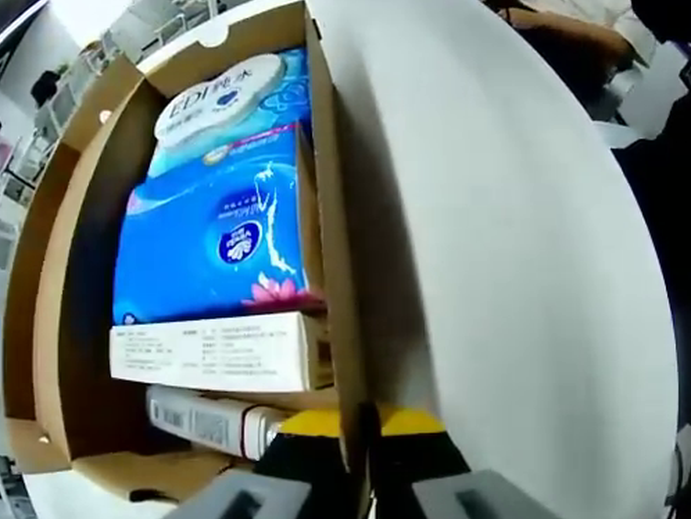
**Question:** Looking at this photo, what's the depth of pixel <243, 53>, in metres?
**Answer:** 0.19 metres

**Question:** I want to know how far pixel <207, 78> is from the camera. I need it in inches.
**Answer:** 8 inches

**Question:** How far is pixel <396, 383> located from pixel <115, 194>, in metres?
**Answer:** 0.22 metres

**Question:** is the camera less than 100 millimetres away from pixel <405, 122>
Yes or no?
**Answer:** no

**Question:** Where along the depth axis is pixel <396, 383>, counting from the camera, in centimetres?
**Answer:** 14 centimetres

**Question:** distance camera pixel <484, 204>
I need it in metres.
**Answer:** 0.16 metres

